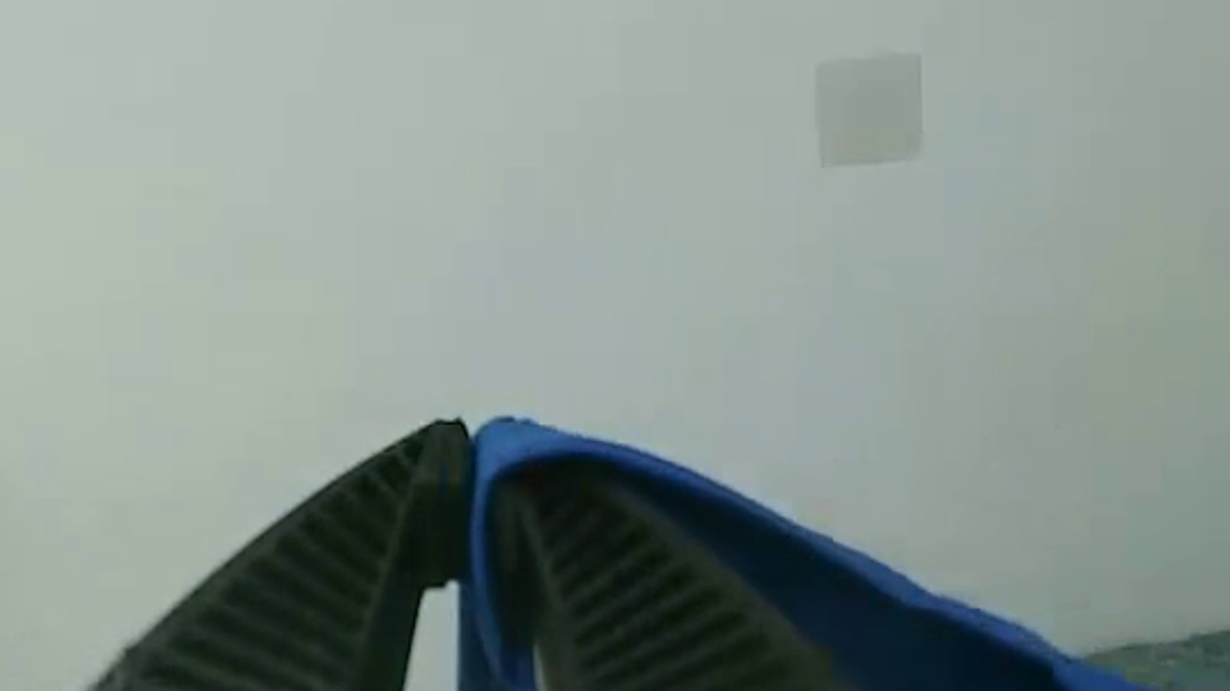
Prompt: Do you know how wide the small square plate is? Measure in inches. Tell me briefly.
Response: About 2.3 in.

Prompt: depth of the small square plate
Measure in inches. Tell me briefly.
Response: Roughly 22.1 in.

